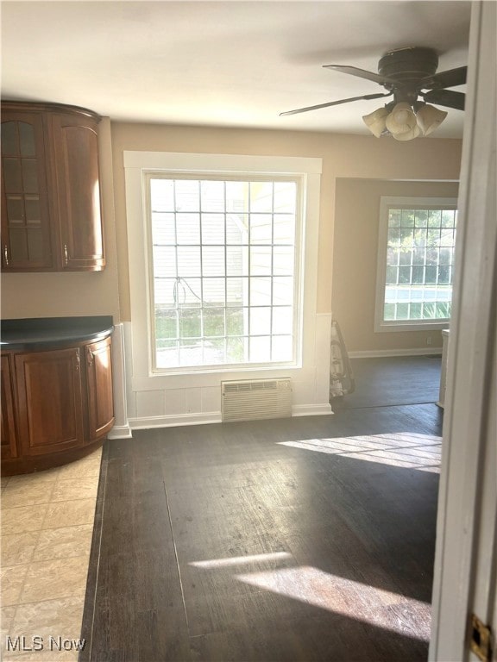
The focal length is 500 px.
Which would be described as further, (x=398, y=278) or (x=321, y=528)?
(x=398, y=278)

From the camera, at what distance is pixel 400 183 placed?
6707mm

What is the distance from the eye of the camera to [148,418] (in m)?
4.35

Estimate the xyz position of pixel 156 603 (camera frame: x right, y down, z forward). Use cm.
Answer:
(-41, 123, 224)

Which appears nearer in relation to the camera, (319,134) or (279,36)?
(279,36)

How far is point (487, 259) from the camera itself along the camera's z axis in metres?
0.70

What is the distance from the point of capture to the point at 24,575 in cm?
243

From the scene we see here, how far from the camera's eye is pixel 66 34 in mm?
2205

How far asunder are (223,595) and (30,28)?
8.76ft

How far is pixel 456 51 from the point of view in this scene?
2.43 metres

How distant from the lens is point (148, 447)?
13.0 ft

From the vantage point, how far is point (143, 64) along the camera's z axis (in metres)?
2.59

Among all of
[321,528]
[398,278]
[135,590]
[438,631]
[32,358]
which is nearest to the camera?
[438,631]

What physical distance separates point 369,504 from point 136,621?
1553mm

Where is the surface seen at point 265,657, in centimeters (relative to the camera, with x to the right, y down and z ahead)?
(7, 129, 195)

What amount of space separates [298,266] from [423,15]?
259 cm

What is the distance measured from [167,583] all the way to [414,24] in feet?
9.06

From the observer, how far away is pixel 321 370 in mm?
4688

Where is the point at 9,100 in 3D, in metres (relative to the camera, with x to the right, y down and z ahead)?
(-1.61, -1.55, 3.34)

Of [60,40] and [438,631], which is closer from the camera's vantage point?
[438,631]

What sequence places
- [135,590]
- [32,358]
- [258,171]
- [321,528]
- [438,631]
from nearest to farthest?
[438,631], [135,590], [321,528], [32,358], [258,171]

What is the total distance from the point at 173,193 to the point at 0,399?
83.8 inches

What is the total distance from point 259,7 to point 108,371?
2.78 m
